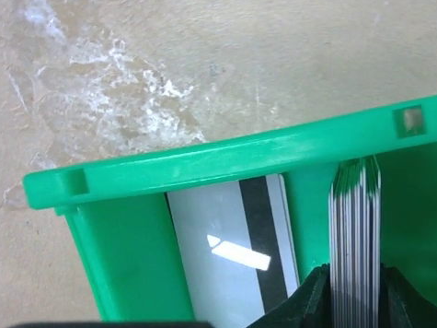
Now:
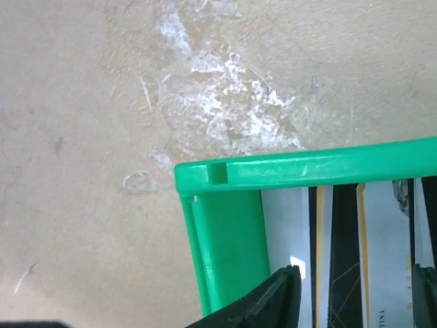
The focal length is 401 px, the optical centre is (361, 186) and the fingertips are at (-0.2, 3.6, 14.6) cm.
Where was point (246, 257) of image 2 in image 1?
[151, 269]
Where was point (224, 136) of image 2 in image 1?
[117, 136]
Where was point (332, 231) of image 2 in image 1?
[249, 232]
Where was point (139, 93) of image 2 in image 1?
[8, 91]
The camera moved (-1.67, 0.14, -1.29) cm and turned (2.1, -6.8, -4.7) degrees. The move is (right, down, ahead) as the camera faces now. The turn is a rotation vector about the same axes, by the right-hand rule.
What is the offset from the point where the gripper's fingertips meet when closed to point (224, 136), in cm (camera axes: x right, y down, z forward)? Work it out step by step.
Same point in image 1: (117, 136)
Lens distortion: small
Corrected for the turn = (117, 136) rotated by (-2.1, 6.8, 4.7) degrees = (183, 137)
Disparity in x = 183 − 224 = -41 px
Pixels from centre = 183 − 361 = -178 px
Depth = (focal length × move right − pixels from centre × move ahead) ÷ disparity = (401 × (-1.67) − (-178) × (-1.29)) ÷ (-41) = (-669.67 − 229.62) ÷ (-41) = -899.29 ÷ (-41) = 21.9 cm
Right of the camera = (x − centre x) × depth ÷ focal length = (224 − 361) × 21.9 ÷ 401 = -7.5 cm
Down from the camera = (y − centre y) × depth ÷ focal length = (136 − 186) × 21.9 ÷ 401 = -2.7 cm
Offset = (right, down, depth) − fingertips = (-7.5, -2.7, 21.9) − (-0.2, 3.6, 14.6) = (-7.3, -6.3, 7.3) cm
Would the fingertips close on that exact spot? no
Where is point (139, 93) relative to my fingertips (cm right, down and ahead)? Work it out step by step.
Same point in image 1: (8, 91)
Lens distortion: small
Corrected for the turn = (8, 91) rotated by (-2.1, 6.8, 4.7) degrees = (94, 90)
Disparity in x = 94 − 139 = -45 px
Pixels from centre = 94 − 361 = -267 px
Depth = (focal length × move right − pixels from centre × move ahead) ÷ disparity = (401 × (-1.67) − (-267) × (-1.29)) ÷ (-45) = (-669.67 − 344.43) ÷ (-45) = -1014.1 ÷ (-45) = 22.5 cm
Right of the camera ≈ -12.7 cm
Down from the camera ≈ -5.2 cm
Offset = (right, down, depth) − fingertips = (-12.7, -5.2, 22.5) − (-0.2, 3.6, 14.6) = (-12.5, -8.8, 7.9) cm
Would the fingertips close on that exact spot? no
